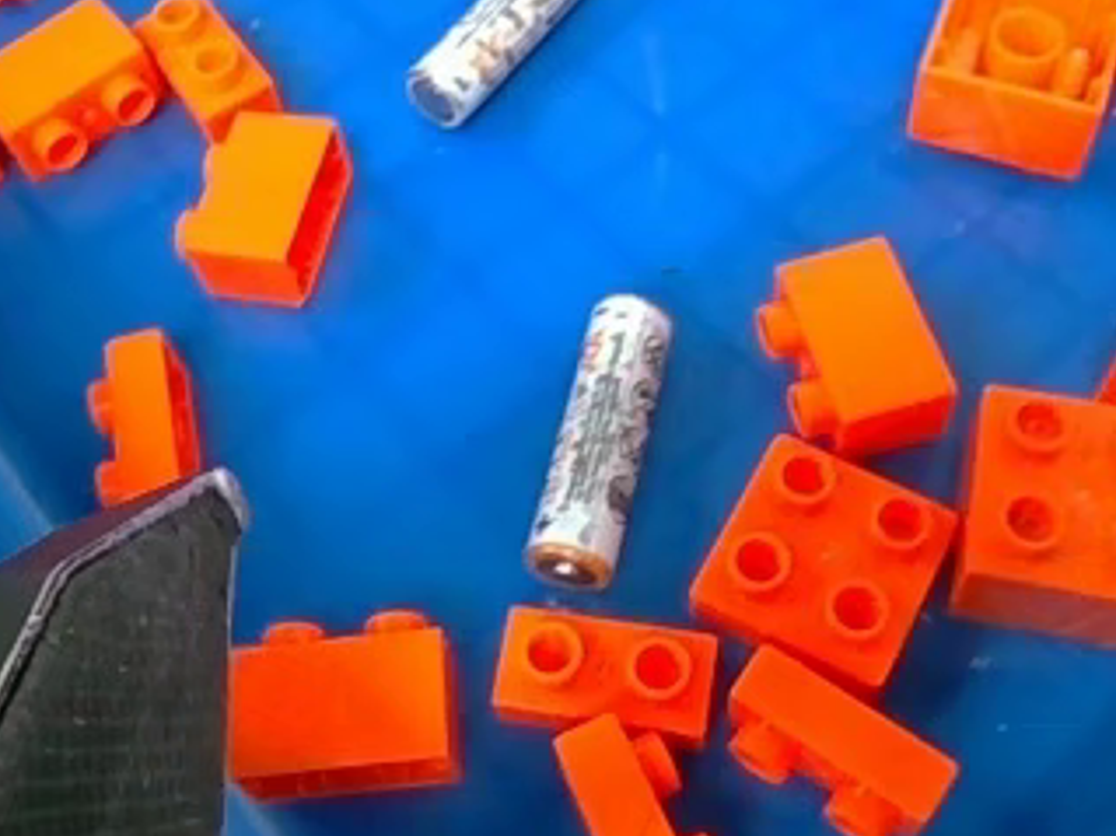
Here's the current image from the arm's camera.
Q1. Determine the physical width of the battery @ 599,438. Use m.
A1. Close to 0.013 metres.

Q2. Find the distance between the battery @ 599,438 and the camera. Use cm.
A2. The depth is 20.7 centimetres.

